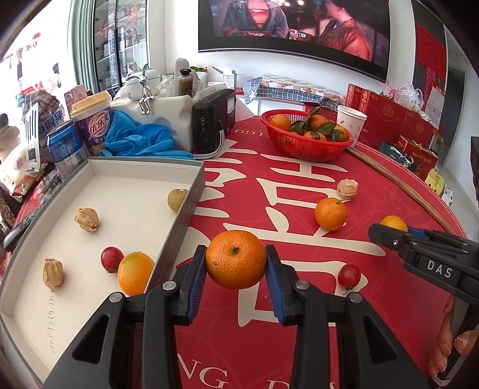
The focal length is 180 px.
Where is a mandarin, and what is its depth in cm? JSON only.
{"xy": [236, 263], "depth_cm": 9.6}
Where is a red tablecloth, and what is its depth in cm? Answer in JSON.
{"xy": [269, 344], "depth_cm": 10.3}
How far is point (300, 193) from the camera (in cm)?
22.2
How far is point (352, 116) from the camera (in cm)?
28.7
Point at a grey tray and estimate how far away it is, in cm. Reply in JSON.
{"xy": [191, 203], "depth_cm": 17.8}
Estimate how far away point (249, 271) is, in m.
0.096
